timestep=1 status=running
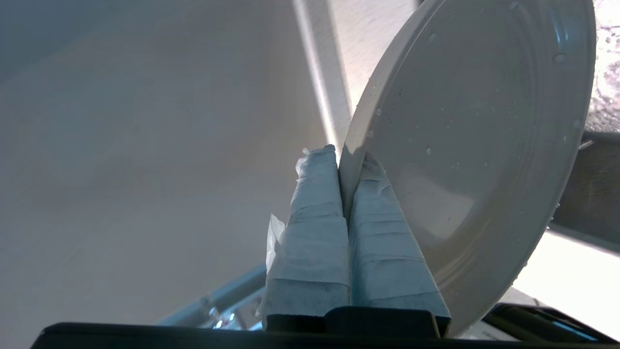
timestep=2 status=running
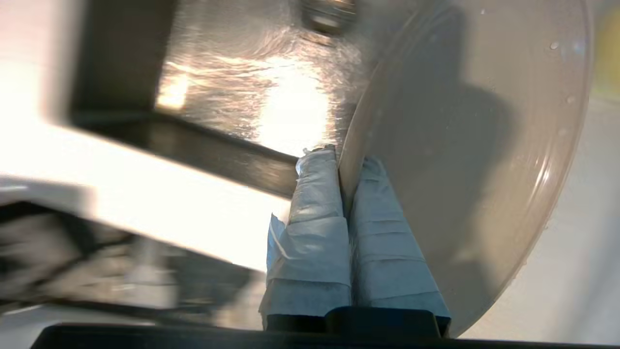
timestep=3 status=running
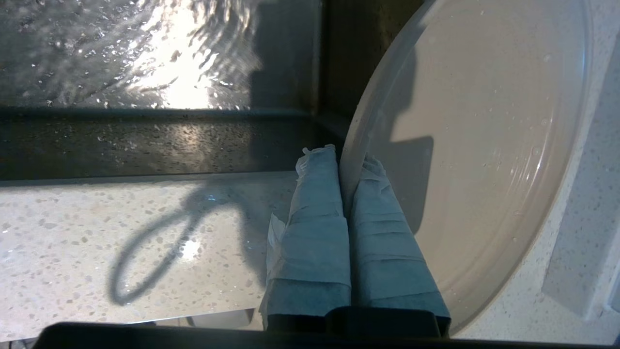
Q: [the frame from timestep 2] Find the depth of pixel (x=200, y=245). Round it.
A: Somewhere near 0.40 m.
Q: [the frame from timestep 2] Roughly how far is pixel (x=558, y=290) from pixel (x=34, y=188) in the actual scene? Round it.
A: About 0.64 m, straight-line.
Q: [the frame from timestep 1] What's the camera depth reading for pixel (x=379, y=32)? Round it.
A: It's about 0.38 m away.
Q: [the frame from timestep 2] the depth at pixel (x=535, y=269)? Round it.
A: Somewhere near 0.35 m.
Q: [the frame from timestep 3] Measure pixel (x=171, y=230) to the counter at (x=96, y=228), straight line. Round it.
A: My estimate is 0.04 m.
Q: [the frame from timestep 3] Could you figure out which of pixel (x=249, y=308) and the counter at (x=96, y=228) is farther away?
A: Pixel (x=249, y=308) lies farther out.
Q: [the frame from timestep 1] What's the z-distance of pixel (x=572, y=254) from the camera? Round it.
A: 0.30 m or so.
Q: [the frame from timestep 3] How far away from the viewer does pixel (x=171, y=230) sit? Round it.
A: It's 0.20 m away.
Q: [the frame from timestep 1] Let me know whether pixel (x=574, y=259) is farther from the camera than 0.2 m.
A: Yes.
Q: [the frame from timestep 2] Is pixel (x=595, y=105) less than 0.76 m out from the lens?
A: Yes.
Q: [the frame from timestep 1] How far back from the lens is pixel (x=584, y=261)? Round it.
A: Pixel (x=584, y=261) sits about 0.30 m away.
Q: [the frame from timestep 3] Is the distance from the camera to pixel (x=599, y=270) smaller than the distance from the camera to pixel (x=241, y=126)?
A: Yes.
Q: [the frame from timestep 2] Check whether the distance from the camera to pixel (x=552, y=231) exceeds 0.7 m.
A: No.
